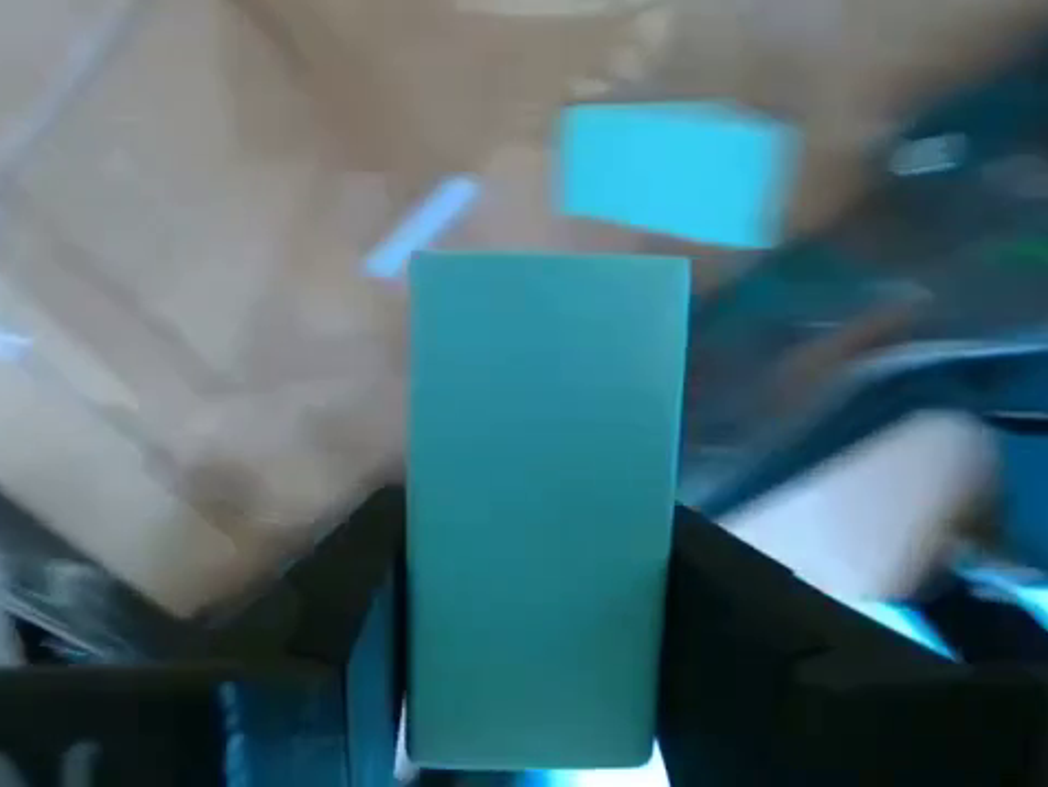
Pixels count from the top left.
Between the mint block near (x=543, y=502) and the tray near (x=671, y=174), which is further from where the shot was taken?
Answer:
That's the tray.
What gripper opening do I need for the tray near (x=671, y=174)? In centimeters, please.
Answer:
Maybe 3.6 cm.
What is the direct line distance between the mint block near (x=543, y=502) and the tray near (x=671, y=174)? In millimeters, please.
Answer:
That's roughly 155 mm.
